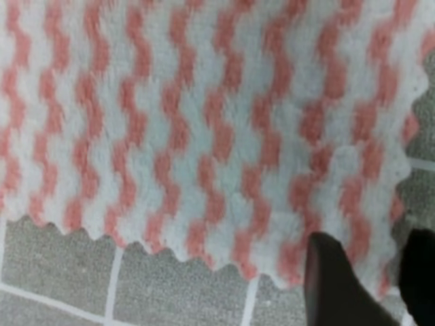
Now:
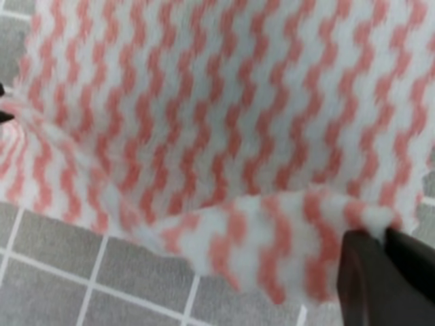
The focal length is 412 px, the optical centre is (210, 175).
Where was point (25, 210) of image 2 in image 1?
out of view
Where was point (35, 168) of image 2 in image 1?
out of view
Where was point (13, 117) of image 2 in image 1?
out of view
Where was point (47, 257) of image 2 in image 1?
out of view
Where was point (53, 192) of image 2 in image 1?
out of view
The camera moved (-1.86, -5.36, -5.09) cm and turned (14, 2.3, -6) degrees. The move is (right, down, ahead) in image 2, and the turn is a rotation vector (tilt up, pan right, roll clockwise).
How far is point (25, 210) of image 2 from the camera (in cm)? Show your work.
Match in image 1: out of view, so can't triangulate
Depth by eye ≈ 20.5 cm
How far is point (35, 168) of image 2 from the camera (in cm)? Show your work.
Match in image 1: out of view, so can't triangulate
Depth by eye ≈ 18.4 cm
